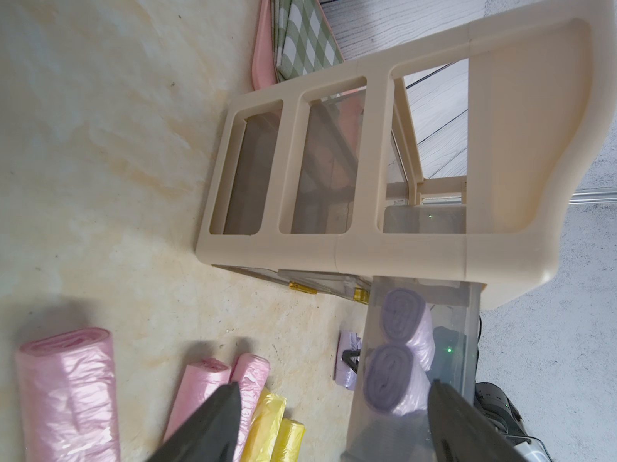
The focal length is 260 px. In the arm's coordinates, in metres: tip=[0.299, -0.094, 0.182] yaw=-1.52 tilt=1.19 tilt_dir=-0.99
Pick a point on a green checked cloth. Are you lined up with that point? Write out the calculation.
Green checked cloth: at (307, 49)
Going straight down, the gripper lands at: (107, 336)
Error right in the picture ≈ 0.231 m
Error up in the picture ≈ 0.313 m
Picture right, in the arm's axes = (cos(yaw), sin(yaw)) = (cos(-1.52), sin(-1.52)) = (0.051, -0.999)
Picture up, in the arm's axes = (-sin(yaw), cos(yaw)) = (0.999, 0.051)
Move = error right * picture right + error up * picture up = 0.231 * (0.051, -0.999) + 0.313 * (0.999, 0.051) = (0.324, -0.215) m
Target = tip + move = (0.299, -0.094) + (0.324, -0.215) = (0.623, -0.309) m
Length of the move = sqrt(0.324^2 + (-0.215)^2) = 0.389 m
Lined up (within 0.02 m)? 0.389 >= 0.02, so no
